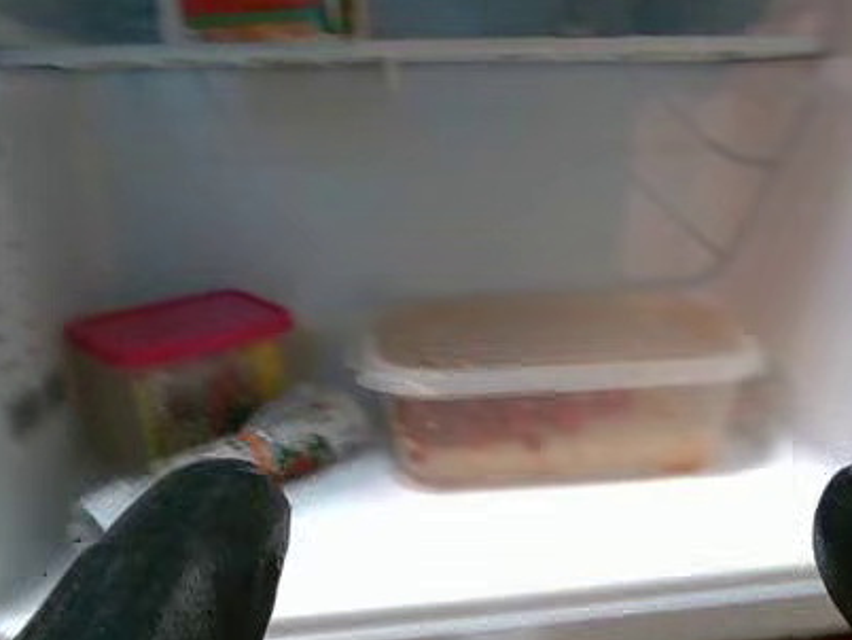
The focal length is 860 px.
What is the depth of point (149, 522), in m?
0.08
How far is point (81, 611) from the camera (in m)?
0.07
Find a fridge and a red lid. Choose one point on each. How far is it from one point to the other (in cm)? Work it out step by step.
Fridge: at (829, 132), depth ≈ 37.9 cm
Red lid: at (183, 329), depth ≈ 39.2 cm
Offset in the image plane ≈ 30.5 cm
Depth offset = 39.2 - 37.9 = 1.3 cm
Straight-line distance = sqrt(offset in the image plane^2 + depth offset^2) = sqrt(30.5^2 + 1.3^2) = 30.5 cm
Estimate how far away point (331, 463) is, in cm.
40.1
